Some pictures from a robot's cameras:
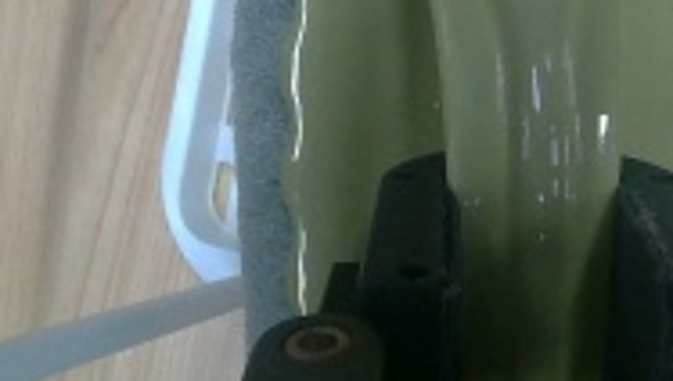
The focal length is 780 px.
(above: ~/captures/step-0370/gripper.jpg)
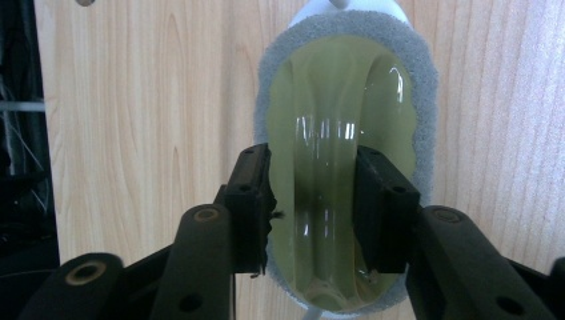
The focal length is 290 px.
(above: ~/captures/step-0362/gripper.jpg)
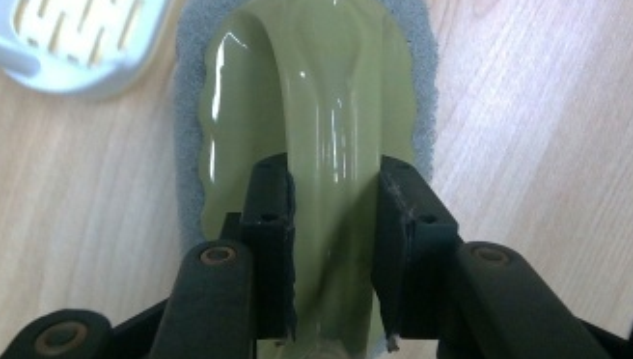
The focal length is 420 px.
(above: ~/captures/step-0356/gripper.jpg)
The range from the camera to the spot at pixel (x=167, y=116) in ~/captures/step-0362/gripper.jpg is 224 millimeters.
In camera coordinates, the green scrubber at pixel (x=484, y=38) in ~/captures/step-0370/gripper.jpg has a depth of 93 millimeters.
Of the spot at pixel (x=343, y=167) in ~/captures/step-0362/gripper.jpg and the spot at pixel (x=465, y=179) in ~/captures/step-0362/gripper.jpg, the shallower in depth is the spot at pixel (x=343, y=167) in ~/captures/step-0362/gripper.jpg.
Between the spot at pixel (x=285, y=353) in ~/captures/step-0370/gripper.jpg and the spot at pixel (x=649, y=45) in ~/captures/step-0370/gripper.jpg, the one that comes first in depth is the spot at pixel (x=285, y=353) in ~/captures/step-0370/gripper.jpg.
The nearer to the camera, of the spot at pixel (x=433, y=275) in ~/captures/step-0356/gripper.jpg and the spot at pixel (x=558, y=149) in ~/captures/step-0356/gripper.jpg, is the spot at pixel (x=433, y=275) in ~/captures/step-0356/gripper.jpg.
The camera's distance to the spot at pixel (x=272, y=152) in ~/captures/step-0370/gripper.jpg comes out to 128 millimeters.
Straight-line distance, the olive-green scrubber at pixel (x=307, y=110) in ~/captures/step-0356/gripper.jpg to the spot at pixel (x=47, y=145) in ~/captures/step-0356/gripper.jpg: 140 millimeters.
